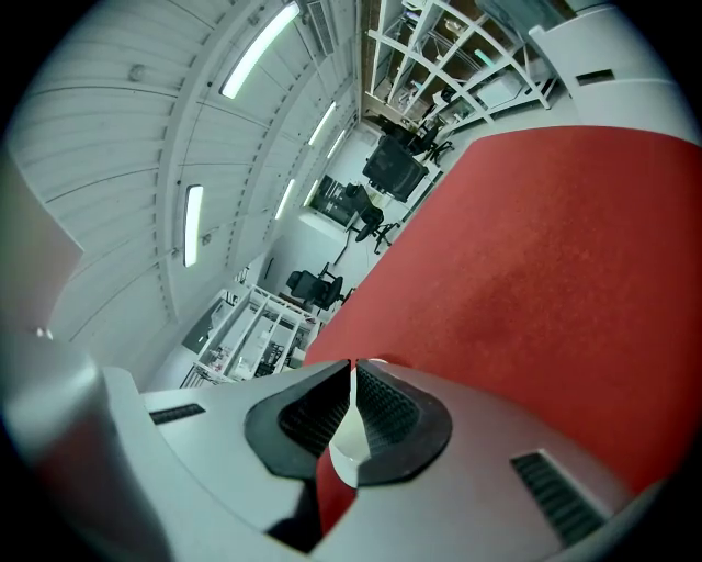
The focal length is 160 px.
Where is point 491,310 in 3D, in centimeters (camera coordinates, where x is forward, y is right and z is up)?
(9.8, 9.8, -2.1)

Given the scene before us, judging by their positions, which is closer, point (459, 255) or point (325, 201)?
point (459, 255)

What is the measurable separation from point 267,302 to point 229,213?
1.925 m

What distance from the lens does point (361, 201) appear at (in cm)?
253.3

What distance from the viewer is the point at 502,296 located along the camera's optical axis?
0.309 feet

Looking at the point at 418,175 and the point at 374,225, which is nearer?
the point at 418,175

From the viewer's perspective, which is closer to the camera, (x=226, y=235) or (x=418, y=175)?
(x=418, y=175)

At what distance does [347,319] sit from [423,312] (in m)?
0.225

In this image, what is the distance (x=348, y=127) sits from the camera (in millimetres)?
3578

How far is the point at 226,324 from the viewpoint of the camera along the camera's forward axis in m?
2.410

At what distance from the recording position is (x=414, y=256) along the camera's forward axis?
241mm

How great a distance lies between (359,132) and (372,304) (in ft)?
17.441

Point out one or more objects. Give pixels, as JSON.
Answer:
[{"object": "table", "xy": [572, 253]}]

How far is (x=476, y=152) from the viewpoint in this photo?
0.630ft

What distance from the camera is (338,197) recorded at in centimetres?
439.7

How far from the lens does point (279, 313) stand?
3414 mm

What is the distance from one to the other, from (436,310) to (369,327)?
12.8 centimetres

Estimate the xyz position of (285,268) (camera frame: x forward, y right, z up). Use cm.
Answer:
(470.1, -203.5, 37.0)
